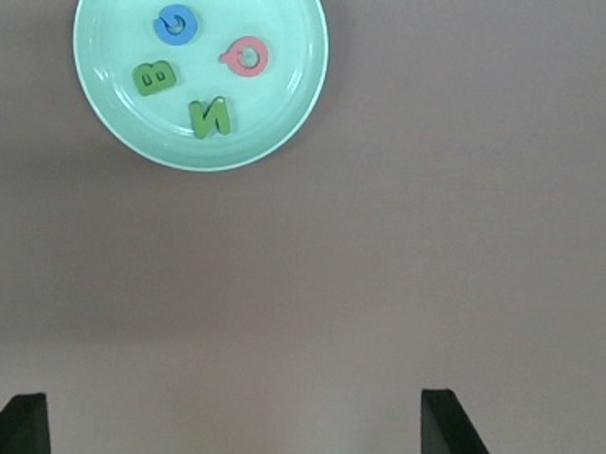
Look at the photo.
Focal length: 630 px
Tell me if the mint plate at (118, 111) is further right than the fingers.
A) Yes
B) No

B) No

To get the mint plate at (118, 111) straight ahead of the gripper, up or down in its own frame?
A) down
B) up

B) up

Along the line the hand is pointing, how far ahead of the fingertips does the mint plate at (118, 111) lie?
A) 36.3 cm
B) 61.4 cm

A) 36.3 cm

